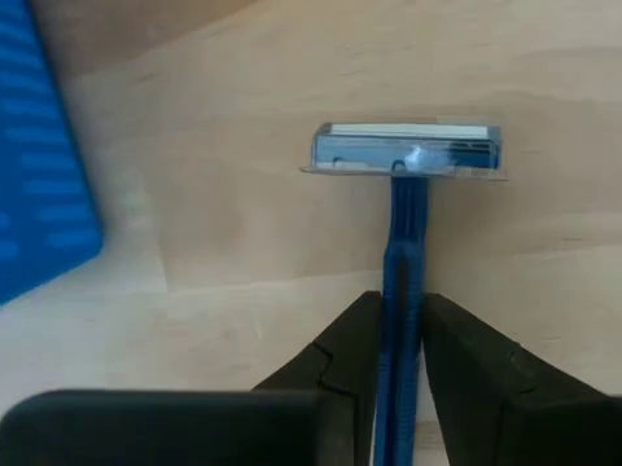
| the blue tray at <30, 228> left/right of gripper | left |
